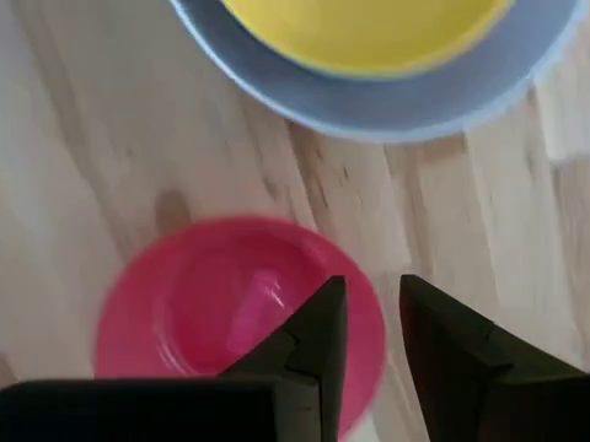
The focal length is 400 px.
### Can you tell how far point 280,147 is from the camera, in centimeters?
It's about 20.0 centimeters away.

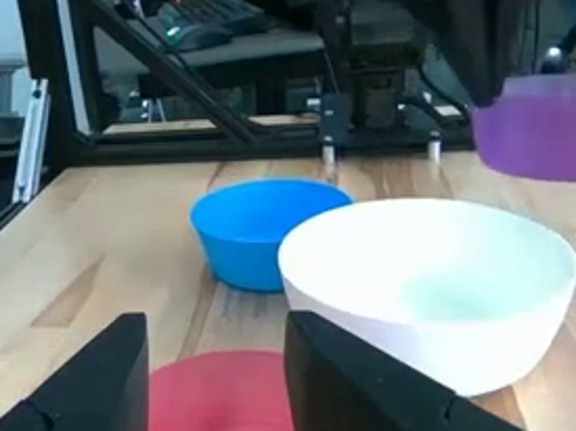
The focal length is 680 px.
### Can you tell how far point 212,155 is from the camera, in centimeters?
It's about 78.8 centimeters away.

